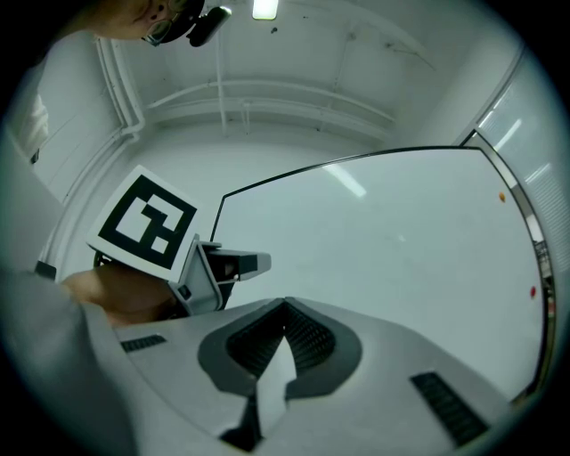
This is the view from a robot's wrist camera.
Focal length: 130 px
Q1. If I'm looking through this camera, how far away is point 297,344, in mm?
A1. I'd say 80mm.

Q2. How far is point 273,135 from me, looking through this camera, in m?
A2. Roughly 1.55m.

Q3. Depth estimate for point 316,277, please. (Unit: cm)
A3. About 30cm.

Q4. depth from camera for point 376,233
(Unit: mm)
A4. It's 290mm away.

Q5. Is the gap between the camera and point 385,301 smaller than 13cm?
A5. no

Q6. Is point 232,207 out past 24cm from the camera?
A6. yes

